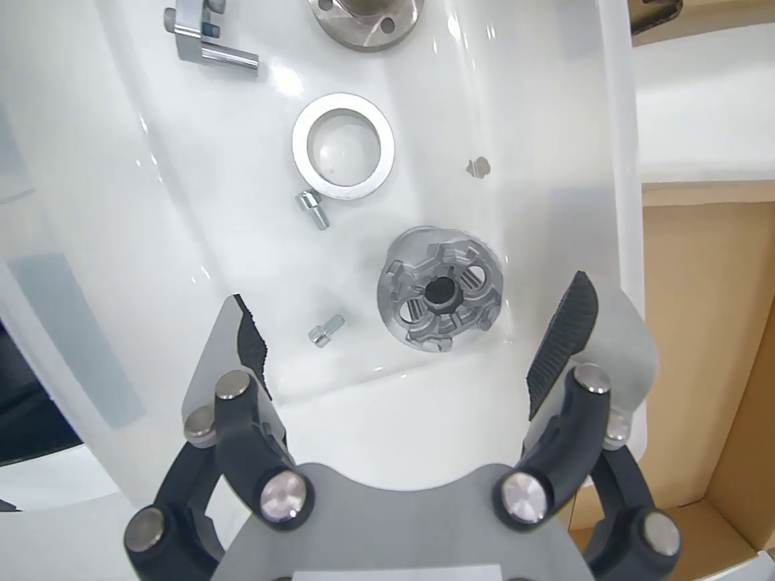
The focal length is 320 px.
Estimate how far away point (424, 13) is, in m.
0.164
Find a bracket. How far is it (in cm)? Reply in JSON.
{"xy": [199, 24], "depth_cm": 13.6}
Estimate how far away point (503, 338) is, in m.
0.222
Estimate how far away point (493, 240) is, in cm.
20.1
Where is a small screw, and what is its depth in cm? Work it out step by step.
Position in the image: (327, 331)
Edge pixels: (312, 342), (342, 316)
Apparent span = √((342 - 312)² + (342 - 316)²) = 40 px
Real span ≈ 2.6 cm
Depth = focal length · real span / apparent span = 320 · 2.6 / 40 = 20.8 cm
